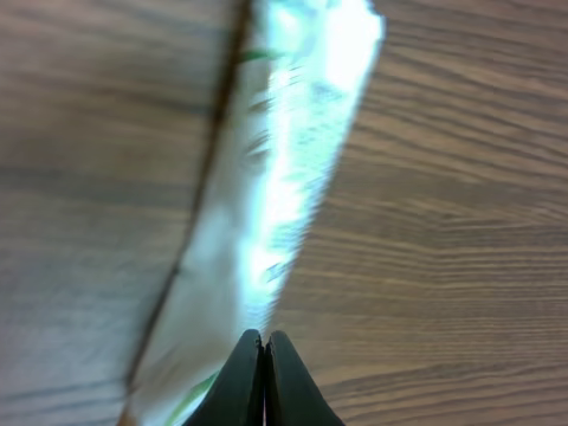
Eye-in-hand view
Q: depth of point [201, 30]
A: about 15.2 cm
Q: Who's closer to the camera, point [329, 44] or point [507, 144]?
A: point [329, 44]
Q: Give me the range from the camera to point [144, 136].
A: about 15.5 cm
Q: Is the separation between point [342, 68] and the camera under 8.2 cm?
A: nope
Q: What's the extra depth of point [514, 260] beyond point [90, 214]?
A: about 7.0 cm
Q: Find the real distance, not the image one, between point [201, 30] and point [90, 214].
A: about 8.9 cm
